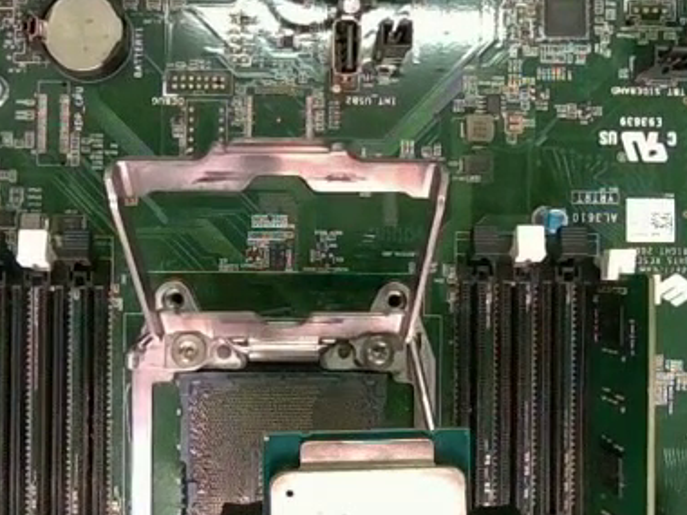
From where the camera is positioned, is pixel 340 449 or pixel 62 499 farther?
pixel 62 499

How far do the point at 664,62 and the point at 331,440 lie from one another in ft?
0.40

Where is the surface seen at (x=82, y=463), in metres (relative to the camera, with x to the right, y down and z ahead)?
(-0.065, 0.051, 0.176)

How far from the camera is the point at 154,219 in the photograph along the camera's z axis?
0.18 metres

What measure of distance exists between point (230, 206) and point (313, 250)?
2.4 centimetres

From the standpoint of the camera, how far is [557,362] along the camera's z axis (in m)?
0.18

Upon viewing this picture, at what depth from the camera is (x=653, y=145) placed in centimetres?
18.7

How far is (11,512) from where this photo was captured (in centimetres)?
17.4

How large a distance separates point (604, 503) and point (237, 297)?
0.333ft

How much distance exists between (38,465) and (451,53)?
14.7cm

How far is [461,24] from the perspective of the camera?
18.5 centimetres

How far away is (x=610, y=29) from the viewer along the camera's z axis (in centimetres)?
18.7

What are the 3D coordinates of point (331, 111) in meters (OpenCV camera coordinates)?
(-0.003, -0.037, 0.183)

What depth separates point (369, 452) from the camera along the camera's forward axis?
0.15m

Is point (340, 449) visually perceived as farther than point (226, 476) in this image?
No

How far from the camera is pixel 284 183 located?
0.18 metres

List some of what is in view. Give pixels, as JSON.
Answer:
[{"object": "cpu cover", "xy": [277, 163]}]
